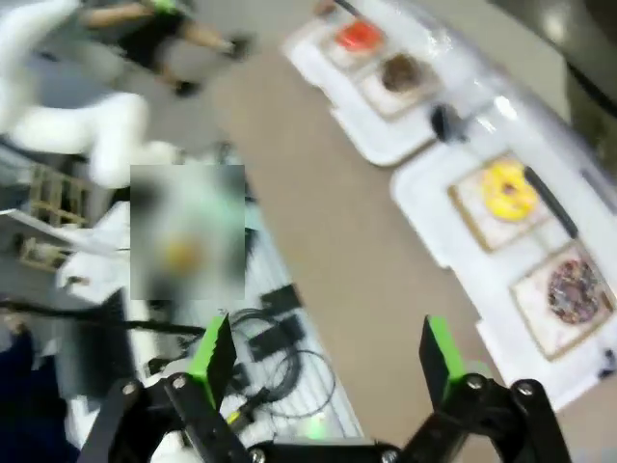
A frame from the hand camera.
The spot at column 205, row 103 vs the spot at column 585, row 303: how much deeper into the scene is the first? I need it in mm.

2086 millimeters

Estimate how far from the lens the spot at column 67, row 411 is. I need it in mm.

1059 millimeters

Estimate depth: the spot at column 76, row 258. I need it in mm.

1199 millimeters

